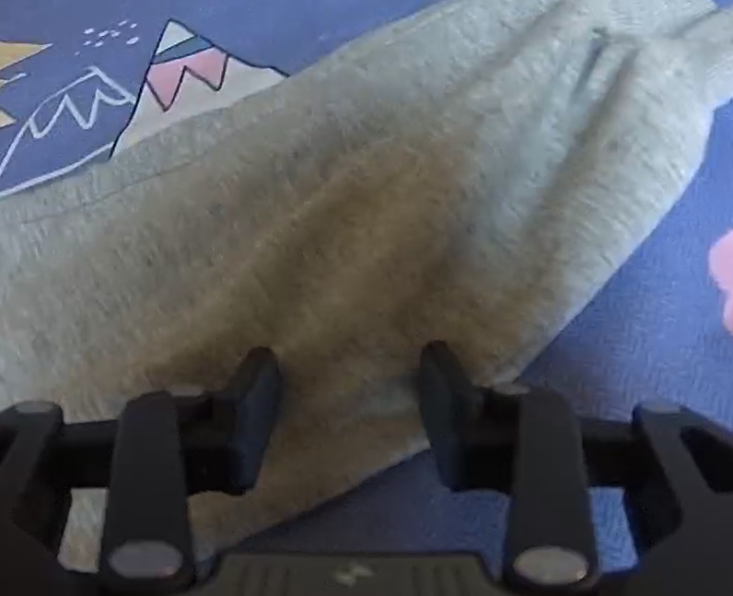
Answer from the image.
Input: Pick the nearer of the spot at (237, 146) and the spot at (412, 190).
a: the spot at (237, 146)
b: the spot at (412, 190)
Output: b
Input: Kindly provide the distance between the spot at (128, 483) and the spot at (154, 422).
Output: 0.6 inches
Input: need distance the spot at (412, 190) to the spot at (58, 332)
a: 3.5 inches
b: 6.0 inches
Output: a
